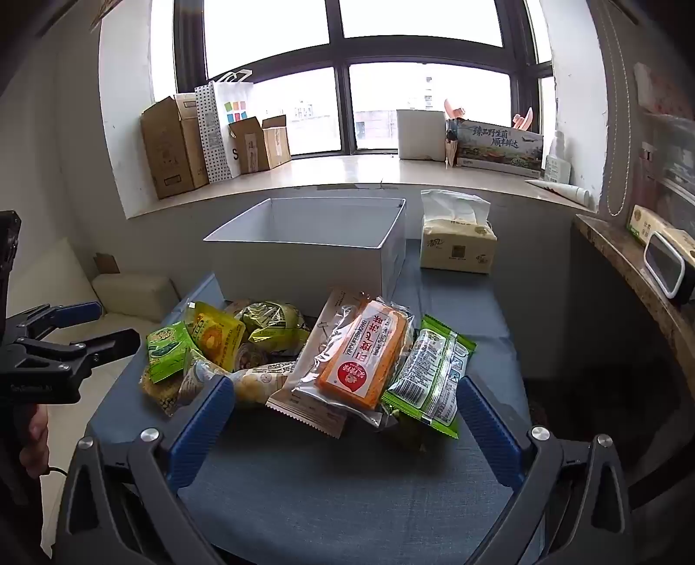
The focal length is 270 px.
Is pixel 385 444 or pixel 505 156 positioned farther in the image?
pixel 505 156

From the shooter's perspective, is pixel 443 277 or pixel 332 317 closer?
pixel 332 317

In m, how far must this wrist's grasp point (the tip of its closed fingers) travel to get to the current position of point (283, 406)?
0.117

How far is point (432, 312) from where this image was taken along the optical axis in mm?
380

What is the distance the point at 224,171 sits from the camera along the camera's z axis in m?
0.831

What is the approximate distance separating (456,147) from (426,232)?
1.469 ft

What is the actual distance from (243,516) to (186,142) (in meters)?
1.035

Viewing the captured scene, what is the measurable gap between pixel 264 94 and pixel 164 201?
0.634 m

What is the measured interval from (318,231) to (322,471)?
17.42 inches

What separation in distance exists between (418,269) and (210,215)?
0.566m

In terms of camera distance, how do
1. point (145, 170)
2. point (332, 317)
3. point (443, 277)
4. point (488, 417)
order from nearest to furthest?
1. point (488, 417)
2. point (332, 317)
3. point (443, 277)
4. point (145, 170)

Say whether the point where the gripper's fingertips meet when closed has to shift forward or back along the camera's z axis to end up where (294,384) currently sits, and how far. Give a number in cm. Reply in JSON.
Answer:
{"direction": "forward", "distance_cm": 9.7}

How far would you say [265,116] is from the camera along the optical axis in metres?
0.954

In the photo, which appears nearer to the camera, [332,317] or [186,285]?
[332,317]

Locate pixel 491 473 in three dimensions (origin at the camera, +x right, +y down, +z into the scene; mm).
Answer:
(142, 165, 186)

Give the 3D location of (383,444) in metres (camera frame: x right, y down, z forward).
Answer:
(0.040, 0.141, 0.233)

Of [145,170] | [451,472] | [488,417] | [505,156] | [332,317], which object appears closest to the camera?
[488,417]

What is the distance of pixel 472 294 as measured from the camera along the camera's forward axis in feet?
1.324

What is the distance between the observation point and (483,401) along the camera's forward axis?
3.23 inches

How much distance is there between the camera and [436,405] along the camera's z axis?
21.8 centimetres

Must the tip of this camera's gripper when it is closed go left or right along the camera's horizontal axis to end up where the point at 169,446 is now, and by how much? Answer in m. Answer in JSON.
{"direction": "left", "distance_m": 0.053}

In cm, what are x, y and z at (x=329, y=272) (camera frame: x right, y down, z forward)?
(-1.7, -3.6, 33.6)

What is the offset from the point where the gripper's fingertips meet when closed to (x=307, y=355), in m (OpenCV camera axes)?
(-0.035, 0.016, 0.122)

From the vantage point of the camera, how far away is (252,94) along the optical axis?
850mm

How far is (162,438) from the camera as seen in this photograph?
0.060 metres

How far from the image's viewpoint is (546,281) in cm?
54.1

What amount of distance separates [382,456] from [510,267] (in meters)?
0.545
